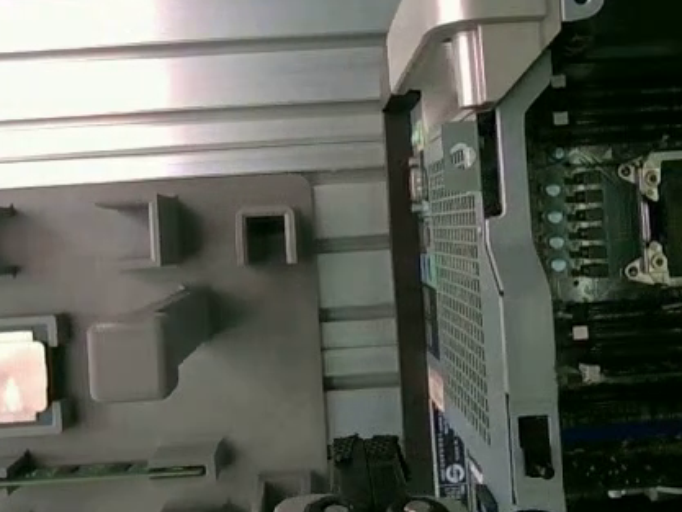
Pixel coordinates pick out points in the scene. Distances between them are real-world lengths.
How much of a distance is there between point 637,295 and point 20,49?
0.38 metres

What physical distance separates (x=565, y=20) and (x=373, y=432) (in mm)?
254

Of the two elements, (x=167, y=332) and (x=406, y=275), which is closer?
(x=167, y=332)

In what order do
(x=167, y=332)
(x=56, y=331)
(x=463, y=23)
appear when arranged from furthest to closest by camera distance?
(x=56, y=331)
(x=167, y=332)
(x=463, y=23)

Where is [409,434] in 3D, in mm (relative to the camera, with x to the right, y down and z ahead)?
(38, 98, 366)

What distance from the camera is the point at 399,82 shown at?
297mm

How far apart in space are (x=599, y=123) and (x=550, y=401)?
0.20m

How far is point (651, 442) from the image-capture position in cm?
34.5

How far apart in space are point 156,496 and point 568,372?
9.47 inches

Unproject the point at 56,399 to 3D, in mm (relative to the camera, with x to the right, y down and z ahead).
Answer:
(-157, 79, 359)

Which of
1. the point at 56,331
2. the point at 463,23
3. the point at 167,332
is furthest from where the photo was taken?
the point at 56,331

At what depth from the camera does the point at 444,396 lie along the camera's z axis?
1.061ft

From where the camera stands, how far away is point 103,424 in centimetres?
36.9

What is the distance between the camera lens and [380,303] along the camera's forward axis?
38.1 centimetres

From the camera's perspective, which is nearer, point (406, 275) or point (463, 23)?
point (463, 23)

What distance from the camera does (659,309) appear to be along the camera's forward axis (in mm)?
365

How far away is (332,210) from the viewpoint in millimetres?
377

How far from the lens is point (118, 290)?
367mm

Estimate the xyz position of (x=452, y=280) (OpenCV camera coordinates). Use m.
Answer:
(0.048, 0.010, 0.285)

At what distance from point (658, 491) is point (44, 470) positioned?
0.31m

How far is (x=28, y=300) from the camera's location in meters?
0.36

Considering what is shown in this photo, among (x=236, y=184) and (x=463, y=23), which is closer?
(x=463, y=23)

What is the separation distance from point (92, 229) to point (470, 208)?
8.87 inches
